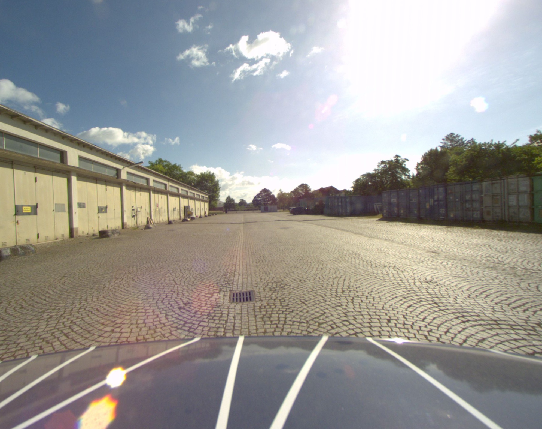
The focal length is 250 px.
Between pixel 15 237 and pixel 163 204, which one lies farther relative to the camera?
pixel 163 204

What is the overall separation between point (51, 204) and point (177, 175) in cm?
6267

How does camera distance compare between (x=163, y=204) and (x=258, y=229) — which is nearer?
(x=258, y=229)

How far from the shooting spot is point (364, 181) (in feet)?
230

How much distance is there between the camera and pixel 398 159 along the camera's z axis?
66.0 m

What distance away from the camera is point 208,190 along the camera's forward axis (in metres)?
69.5

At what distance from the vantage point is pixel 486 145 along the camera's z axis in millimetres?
38104

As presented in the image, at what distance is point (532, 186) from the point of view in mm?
13608

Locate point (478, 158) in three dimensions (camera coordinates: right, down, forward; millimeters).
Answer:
(27318, -7549, 36923)

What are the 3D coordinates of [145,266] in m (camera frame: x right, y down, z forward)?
(-3.69, 1.52, 6.85)

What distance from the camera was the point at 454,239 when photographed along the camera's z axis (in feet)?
37.2

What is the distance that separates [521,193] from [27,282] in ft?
66.5

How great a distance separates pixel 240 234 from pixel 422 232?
32.5 ft

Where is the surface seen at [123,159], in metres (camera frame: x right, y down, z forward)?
(-11.52, -4.27, 17.92)

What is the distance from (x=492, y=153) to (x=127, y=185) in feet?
145

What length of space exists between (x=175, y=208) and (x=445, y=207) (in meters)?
29.5

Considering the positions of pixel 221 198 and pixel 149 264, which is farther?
pixel 221 198

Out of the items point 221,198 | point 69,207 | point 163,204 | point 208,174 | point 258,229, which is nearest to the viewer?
point 69,207

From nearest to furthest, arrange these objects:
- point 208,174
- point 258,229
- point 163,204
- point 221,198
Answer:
point 258,229 → point 163,204 → point 208,174 → point 221,198

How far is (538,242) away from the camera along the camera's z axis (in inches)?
397

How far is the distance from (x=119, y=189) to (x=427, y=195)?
929 inches

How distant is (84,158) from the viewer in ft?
45.1

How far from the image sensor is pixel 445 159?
176 feet
